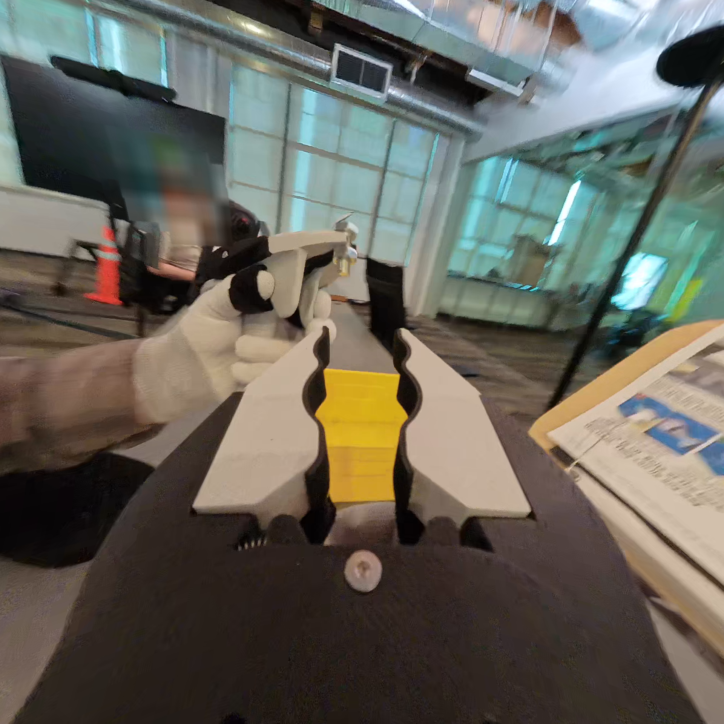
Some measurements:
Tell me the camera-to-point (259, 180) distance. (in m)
4.42 m
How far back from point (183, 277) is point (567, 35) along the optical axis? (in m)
1.05 m
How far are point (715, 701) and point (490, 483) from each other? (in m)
0.46 m
